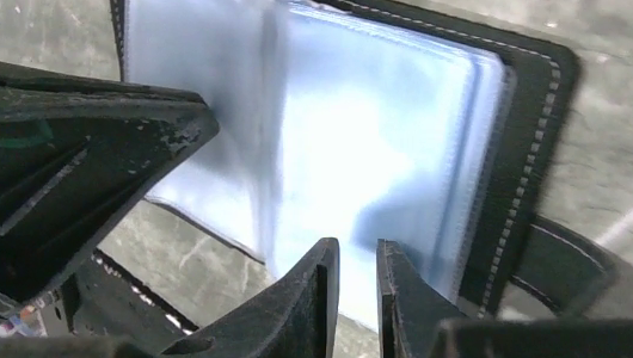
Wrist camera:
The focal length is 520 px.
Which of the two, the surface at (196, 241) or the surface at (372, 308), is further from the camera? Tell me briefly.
The surface at (196, 241), by depth.
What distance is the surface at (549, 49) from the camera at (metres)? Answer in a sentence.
It's 0.106 metres away.
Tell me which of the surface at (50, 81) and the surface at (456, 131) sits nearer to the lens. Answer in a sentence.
That would be the surface at (456, 131).
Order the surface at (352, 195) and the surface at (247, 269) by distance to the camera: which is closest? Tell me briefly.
The surface at (352, 195), I think.
